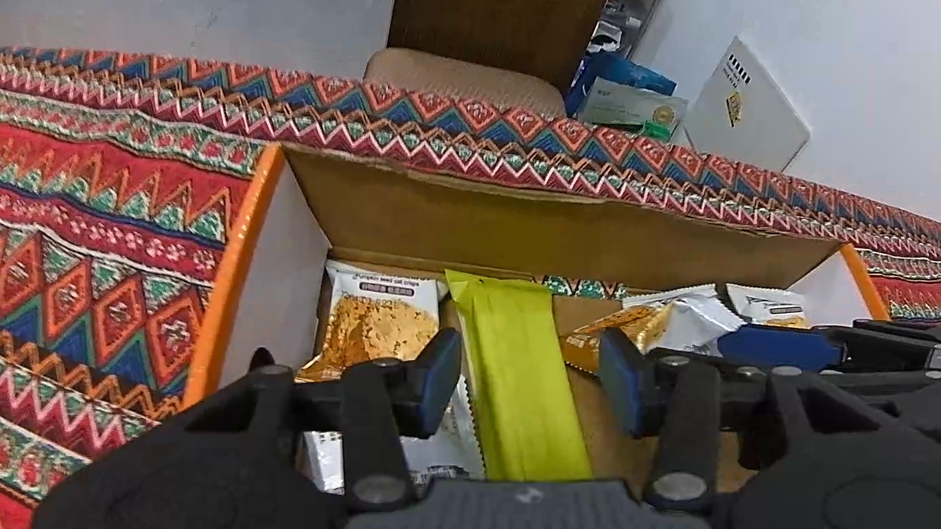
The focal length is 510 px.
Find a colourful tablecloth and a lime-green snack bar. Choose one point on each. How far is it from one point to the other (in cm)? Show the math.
Colourful tablecloth: at (110, 251), depth ≈ 19.5 cm
Lime-green snack bar: at (522, 374), depth ≈ 20.9 cm
Offset in the image plane ≈ 21.6 cm
Depth offset = 20.9 − 19.5 = 1.4 cm
Straight-line distance = √(offset in the image plane² + depth offset²) = √(21.6² + 1.4²) = 21.6 cm
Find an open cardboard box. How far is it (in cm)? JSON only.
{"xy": [556, 230], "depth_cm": 24.5}
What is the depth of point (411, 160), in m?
0.309
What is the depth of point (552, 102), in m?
0.914
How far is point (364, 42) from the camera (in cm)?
171.9
